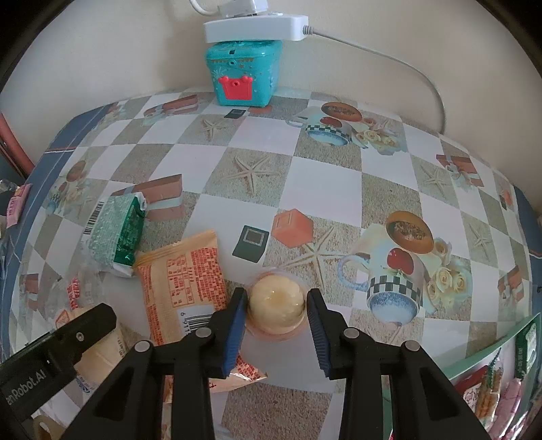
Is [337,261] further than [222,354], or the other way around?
[337,261]

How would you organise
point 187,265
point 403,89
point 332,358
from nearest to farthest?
point 332,358
point 187,265
point 403,89

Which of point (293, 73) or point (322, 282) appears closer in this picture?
point (322, 282)

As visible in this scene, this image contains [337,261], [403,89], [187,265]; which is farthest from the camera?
[403,89]

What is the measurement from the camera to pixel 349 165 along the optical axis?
0.594 ft

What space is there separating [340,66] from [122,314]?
364 millimetres

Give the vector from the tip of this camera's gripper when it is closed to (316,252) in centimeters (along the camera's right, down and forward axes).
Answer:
(2.9, -2.7, 1.6)

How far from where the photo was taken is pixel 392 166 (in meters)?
0.18

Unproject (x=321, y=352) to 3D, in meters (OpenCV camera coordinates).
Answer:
(0.020, 0.048, 0.077)

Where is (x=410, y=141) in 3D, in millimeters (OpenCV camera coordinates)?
(174, -124, 204)

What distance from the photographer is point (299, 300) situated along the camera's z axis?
0.345 feet

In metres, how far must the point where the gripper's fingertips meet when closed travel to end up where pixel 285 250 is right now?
0.03

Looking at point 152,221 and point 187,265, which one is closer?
point 187,265

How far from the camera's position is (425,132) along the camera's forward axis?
0.704 feet

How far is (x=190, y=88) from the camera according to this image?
10.10 inches

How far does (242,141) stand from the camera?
194mm

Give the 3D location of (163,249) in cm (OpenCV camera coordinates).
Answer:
(-7.6, 0.7, 12.8)

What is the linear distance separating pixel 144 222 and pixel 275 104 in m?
0.21

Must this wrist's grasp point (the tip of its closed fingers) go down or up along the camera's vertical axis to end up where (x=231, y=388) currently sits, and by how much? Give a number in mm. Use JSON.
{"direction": "down", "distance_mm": 46}

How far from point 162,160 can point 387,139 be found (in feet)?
0.84

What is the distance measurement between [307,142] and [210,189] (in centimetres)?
10.6

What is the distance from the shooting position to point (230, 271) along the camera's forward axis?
5.49 inches

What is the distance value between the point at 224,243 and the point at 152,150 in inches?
6.10

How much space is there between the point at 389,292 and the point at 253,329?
0.324ft

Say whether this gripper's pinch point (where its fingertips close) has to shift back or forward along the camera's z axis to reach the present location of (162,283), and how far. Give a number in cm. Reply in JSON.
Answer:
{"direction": "back", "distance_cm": 2.2}

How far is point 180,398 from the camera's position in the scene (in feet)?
0.14

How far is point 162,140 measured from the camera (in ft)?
0.66
